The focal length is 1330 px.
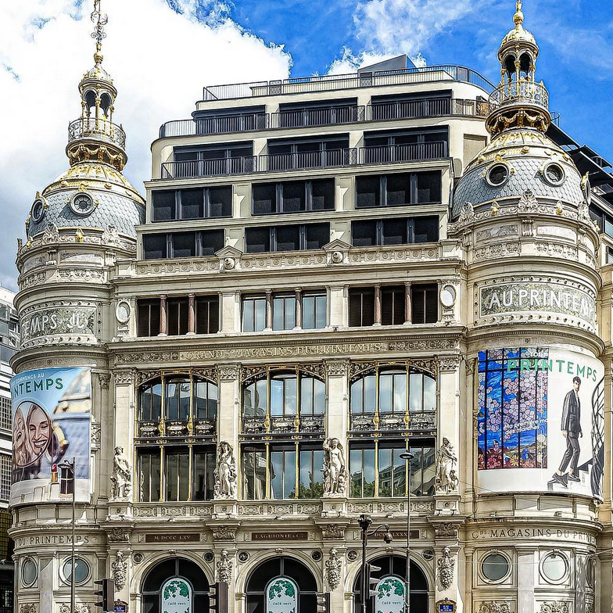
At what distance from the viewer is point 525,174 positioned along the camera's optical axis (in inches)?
2995

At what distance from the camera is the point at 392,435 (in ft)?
242

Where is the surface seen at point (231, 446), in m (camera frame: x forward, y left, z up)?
(75.30, 4.27, -7.91)

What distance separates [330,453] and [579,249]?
59.0 ft

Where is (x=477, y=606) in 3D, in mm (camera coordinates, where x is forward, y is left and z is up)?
(70669, -9083, -15944)

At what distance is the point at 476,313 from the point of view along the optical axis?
2921 inches

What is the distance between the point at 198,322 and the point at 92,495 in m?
11.8

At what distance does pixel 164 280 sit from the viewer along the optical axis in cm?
7875

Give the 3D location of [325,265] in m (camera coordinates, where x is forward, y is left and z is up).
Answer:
(76.32, -1.10, 2.36)

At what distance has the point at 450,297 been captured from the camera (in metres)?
74.0

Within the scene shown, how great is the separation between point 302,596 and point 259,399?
11267mm

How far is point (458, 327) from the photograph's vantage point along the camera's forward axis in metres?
72.9

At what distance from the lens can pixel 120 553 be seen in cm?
7530

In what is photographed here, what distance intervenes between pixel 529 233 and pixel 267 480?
20.2 meters

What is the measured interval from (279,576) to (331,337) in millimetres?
13670

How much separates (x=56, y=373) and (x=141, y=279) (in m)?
7.44

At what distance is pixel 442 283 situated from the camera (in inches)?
2928

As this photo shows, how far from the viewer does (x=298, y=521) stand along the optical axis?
7355cm
